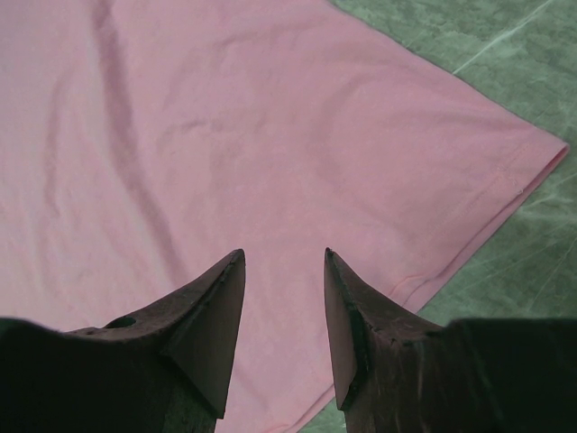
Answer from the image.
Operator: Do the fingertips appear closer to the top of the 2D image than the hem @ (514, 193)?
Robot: No.
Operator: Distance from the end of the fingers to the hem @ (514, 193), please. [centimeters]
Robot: Close to 16.4 cm.
